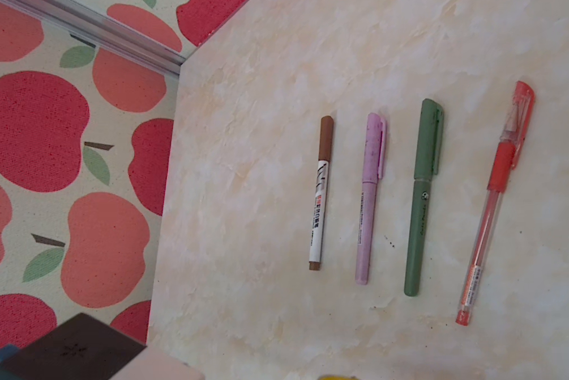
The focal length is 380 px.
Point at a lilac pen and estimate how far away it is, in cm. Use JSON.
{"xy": [377, 127], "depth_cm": 32.5}
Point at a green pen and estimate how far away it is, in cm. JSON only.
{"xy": [430, 132], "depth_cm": 28.3}
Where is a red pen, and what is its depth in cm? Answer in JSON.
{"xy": [513, 136], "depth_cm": 24.1}
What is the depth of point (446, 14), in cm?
30.2
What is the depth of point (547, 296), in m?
0.22
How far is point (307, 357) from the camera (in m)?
0.36
